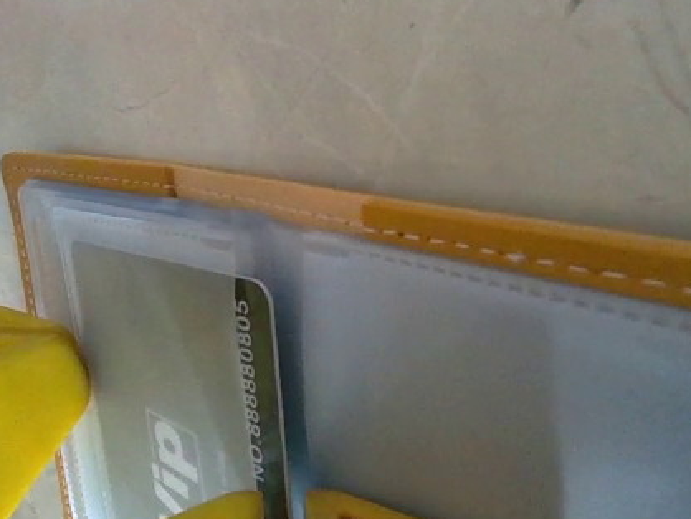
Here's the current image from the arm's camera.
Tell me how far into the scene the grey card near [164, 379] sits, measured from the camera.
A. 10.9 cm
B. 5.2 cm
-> A.
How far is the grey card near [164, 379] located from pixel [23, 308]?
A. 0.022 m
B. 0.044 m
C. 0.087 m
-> C.
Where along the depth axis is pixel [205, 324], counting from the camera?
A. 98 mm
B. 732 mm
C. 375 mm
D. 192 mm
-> A.
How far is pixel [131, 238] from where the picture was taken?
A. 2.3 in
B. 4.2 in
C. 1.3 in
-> B.
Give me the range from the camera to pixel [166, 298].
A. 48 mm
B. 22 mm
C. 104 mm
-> C.
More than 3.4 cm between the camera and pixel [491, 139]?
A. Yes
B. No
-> A.
